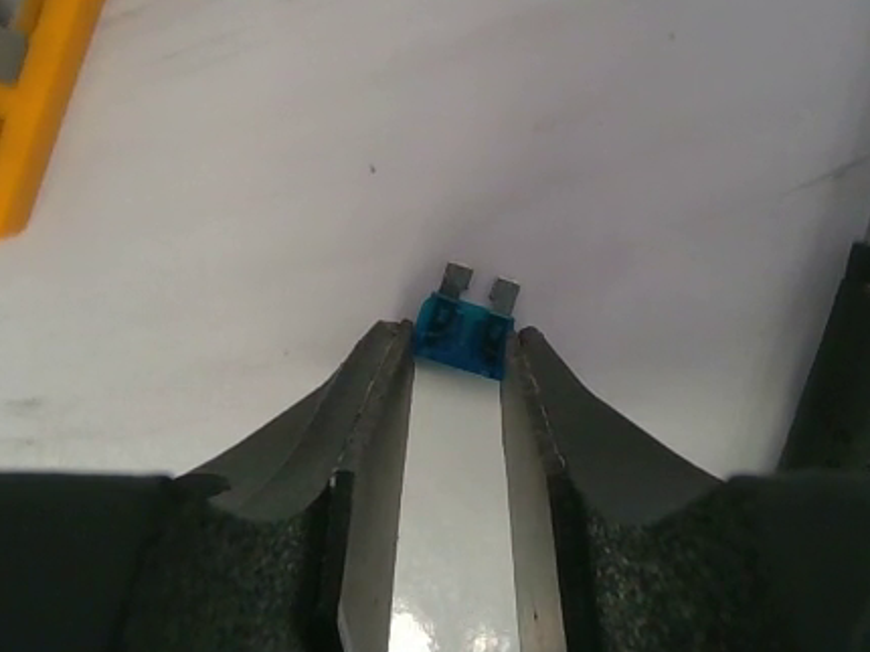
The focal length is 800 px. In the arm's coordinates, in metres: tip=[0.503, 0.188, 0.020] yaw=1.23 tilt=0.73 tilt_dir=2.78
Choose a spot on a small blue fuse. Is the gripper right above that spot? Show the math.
Small blue fuse: pixel (458, 333)
Going straight down, the gripper lands at: (440, 341)
Offset right in the picture ~ 0.003 m
Offset up in the picture ~ 0.001 m
Picture right, in the arm's axes = (cos(yaw), sin(yaw)) = (cos(1.23), sin(1.23)) = (0.334, 0.942)
Picture up, in the arm's axes = (-sin(yaw), cos(yaw)) = (-0.942, 0.334)
Move = offset right * picture right + offset up * picture up = 0.003 * (0.334, 0.942) + 0.001 * (-0.942, 0.334) = (0.000, 0.003) m
New position = tip + move = (0.503, 0.188) + (0.000, 0.003) = (0.503, 0.191) m
Length of the move = sqrt(0.000**2 + 0.003**2) = 0.003 m
Lined up (within 0.02 m)? 0.003 < 0.02, so yes
